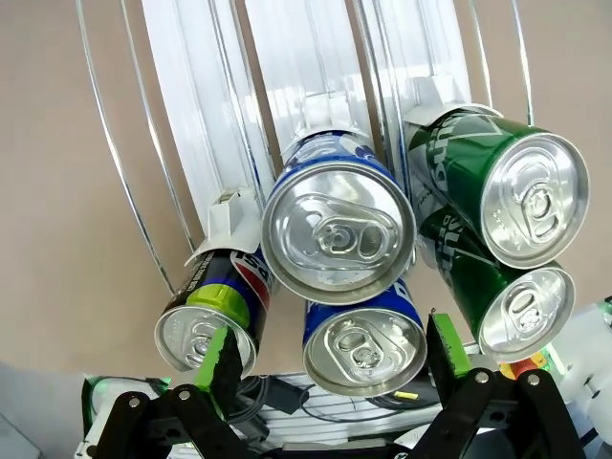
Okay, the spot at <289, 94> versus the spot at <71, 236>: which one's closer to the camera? The spot at <289, 94>
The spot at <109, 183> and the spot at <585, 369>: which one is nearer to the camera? The spot at <109, 183>
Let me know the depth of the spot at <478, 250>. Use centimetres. 14.4 centimeters
